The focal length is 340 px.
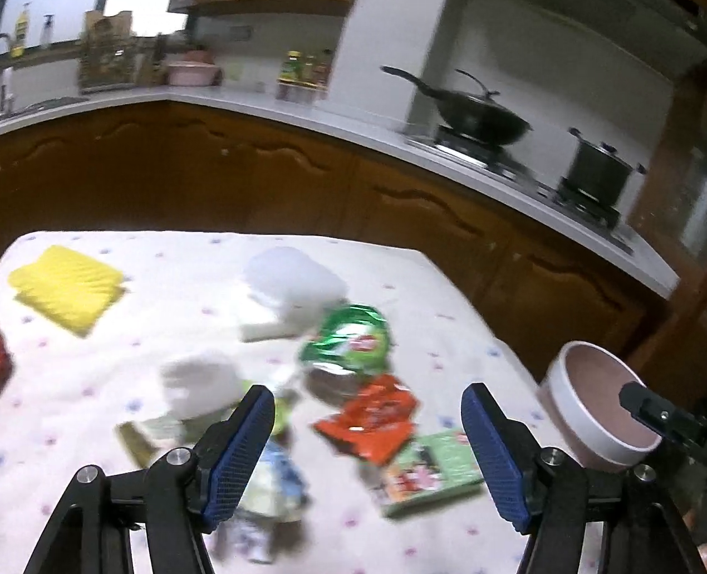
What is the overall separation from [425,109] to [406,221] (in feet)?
1.715

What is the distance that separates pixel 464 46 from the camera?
1.074m

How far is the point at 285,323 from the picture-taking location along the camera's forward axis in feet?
1.069

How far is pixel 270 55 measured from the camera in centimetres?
141.6

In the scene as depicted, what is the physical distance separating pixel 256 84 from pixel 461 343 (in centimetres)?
165.9

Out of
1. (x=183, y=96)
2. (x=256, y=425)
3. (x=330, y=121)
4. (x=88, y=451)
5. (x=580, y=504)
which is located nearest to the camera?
(x=580, y=504)

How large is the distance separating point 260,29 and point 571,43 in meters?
1.471

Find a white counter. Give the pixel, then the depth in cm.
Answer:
(281,108), 102.7 cm

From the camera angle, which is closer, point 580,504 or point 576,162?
point 580,504

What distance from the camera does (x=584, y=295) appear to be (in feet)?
2.492

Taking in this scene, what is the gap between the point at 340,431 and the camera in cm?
23.2

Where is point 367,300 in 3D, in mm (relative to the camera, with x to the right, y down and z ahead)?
(16, 17, 416)

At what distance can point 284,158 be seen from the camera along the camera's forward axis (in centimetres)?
100.1

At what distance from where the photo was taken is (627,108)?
0.869m

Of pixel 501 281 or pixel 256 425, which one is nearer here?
pixel 256 425

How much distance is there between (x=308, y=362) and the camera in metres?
0.271

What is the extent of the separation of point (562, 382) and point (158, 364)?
0.433 metres

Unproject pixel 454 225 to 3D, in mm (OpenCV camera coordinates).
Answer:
(260, -160, 856)
